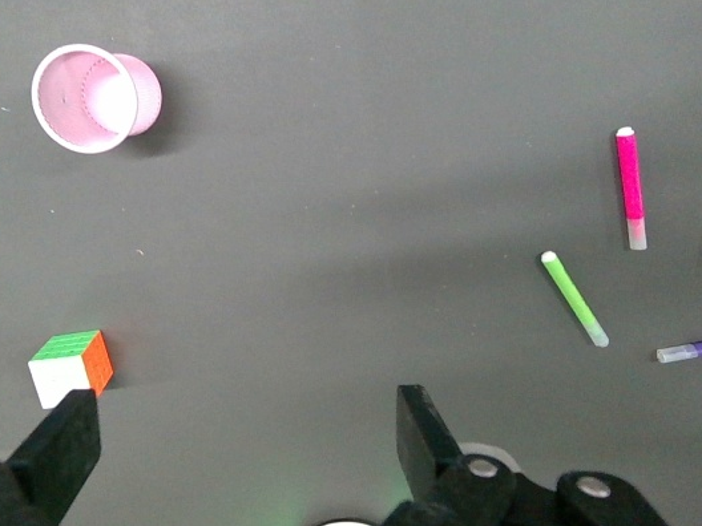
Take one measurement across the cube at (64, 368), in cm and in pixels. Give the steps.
True size ~ 8.2 cm
Opposite edges: (33, 377), (108, 356)
Size in the image = sqrt((108 - 33)**2 + (377 - 356)**2) = 78 px
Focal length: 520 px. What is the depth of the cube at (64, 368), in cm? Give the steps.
Distance from the camera = focal length * true size / size in the image = 520 * 8.2 / 78 = 54.7 cm
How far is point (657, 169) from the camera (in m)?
0.52
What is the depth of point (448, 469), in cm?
10.9
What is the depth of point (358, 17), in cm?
49.5
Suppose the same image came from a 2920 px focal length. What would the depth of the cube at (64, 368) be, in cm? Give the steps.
Distance from the camera = focal length * true size / size in the image = 2920 * 8.2 / 78 = 307.0 cm
